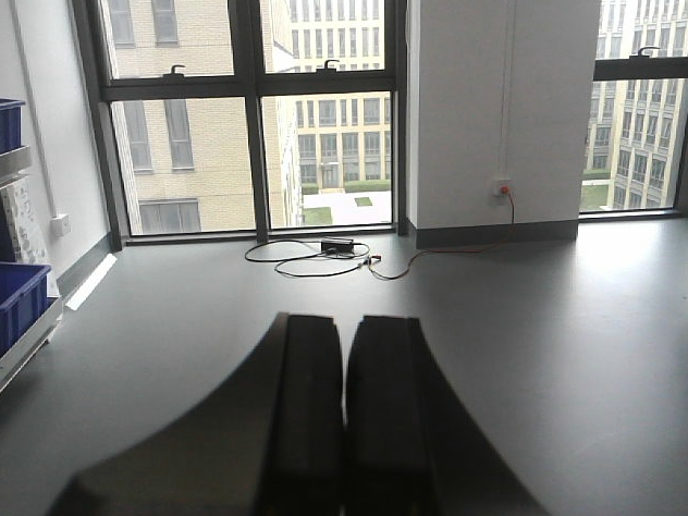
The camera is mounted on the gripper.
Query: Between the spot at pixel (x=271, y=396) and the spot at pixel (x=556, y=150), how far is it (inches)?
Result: 110.1 inches
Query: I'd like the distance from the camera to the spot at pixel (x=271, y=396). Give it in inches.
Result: 3.4 inches
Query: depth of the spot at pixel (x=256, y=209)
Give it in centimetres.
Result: 282.0 centimetres
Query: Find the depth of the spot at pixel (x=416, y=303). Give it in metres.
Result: 2.134 metres
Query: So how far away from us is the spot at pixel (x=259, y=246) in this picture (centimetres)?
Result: 282.2 centimetres
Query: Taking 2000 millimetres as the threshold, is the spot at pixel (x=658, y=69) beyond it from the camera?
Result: yes
